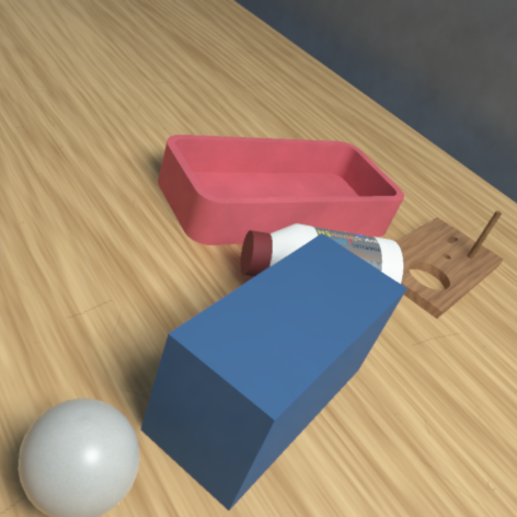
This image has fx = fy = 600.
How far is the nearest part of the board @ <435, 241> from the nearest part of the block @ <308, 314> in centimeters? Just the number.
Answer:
10
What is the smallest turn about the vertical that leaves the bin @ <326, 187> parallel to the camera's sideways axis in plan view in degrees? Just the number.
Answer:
26
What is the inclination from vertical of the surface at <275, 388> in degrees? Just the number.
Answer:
90
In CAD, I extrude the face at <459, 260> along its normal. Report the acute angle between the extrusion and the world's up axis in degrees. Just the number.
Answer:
0
